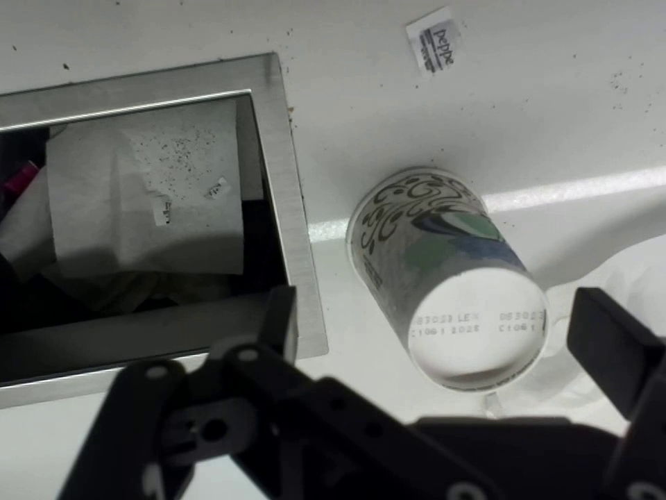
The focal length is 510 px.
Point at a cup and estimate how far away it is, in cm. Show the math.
Position in the image: (444, 257)
Edge pixels: (387, 321), (506, 241)
Size in pixels = √((506 - 387)² + (321 - 241)²) = 143 px
Real size ≈ 6.3 cm
Depth = focal length · real size / size in pixels = 510 · 6.3 / 143 = 22.5 cm
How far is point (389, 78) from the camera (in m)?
0.28
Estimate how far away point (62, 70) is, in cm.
26.4
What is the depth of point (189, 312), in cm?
38.4
